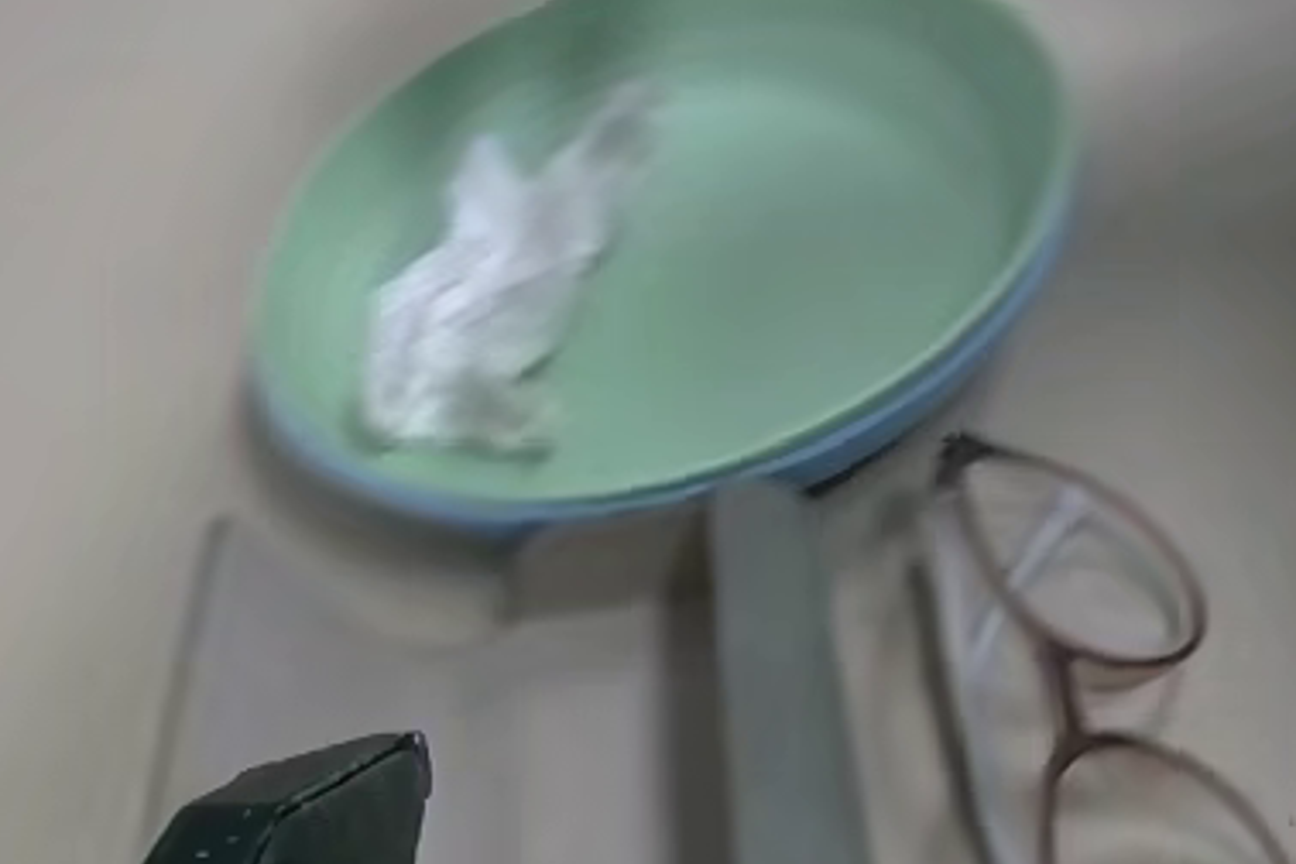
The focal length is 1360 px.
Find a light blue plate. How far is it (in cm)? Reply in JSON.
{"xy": [509, 495], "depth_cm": 26.1}
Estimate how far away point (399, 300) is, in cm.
32.1
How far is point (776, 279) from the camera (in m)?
0.309
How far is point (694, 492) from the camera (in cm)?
24.9
